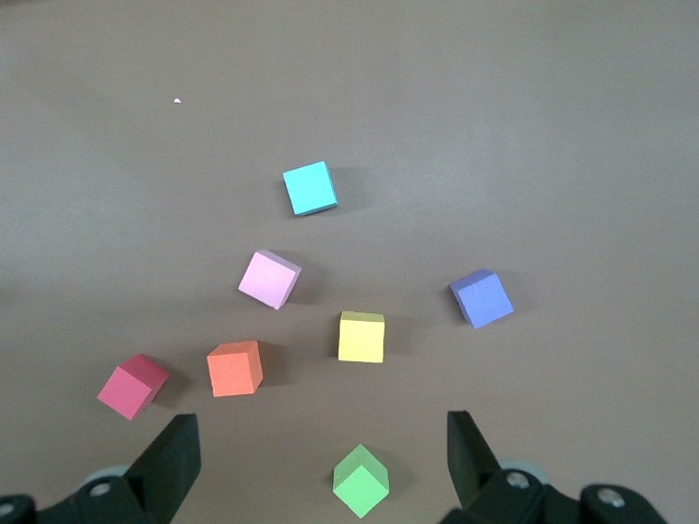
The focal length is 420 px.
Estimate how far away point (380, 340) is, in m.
0.588
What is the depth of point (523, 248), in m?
0.626
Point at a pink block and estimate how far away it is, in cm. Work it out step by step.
Location: (270, 277)
Edges: (248, 268), (291, 289)
Size in pixels = sqrt((291 - 248)^2 + (289 - 268)^2) = 48 px
Real size ≈ 6.6 cm
Depth = focal length * real size / size in pixels = 420 * 6.6 / 48 = 57.8 cm
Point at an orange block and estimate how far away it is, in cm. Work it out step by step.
Location: (234, 362)
Edges: (210, 371), (261, 366)
Size in pixels = sqrt((261 - 210)^2 + (371 - 366)^2) = 51 px
Real size ≈ 7.3 cm
Depth = focal length * real size / size in pixels = 420 * 7.3 / 51 = 60.1 cm
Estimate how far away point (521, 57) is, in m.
0.599
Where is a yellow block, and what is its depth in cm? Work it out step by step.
Location: (360, 328)
Edges: (360, 360), (362, 312)
Size in pixels = sqrt((362 - 360)^2 + (360 - 312)^2) = 48 px
Real size ≈ 6.8 cm
Depth = focal length * real size / size in pixels = 420 * 6.8 / 48 = 59.5 cm
